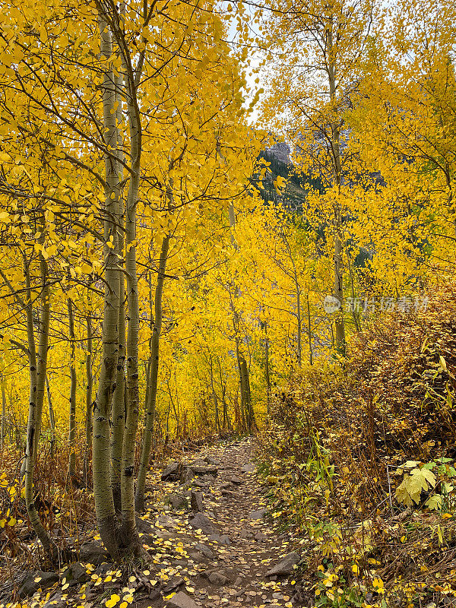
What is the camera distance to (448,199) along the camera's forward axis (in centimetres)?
702

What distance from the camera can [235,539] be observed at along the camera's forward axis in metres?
3.66

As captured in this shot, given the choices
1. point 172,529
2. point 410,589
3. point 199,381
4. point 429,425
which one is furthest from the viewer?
point 199,381

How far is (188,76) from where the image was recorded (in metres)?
2.62

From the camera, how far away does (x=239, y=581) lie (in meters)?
2.80

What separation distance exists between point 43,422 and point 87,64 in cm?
1644

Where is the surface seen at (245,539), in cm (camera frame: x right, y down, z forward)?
(19, 254, 363)

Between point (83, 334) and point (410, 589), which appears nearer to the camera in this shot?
point (410, 589)

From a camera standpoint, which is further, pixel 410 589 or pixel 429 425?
pixel 429 425

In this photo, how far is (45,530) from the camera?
296cm

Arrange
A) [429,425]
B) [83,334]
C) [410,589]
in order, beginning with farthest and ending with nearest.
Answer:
[83,334]
[429,425]
[410,589]

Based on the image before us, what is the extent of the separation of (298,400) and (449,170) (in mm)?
6366

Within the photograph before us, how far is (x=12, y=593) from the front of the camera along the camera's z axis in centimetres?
256

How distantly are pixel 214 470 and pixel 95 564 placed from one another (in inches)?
130

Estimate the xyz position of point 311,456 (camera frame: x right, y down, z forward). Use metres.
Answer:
(0.94, 1.70, 3.77)

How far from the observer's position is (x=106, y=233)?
3014 mm

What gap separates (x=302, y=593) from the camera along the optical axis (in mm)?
2406

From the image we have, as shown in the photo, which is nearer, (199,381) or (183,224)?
(183,224)

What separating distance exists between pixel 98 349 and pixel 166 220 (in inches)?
154

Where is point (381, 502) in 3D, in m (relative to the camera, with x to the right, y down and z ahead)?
(1.06, 1.38, 2.34)

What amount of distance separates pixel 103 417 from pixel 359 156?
28.1ft

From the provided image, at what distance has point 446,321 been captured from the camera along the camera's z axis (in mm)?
3439

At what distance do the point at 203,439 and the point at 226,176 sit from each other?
763 centimetres
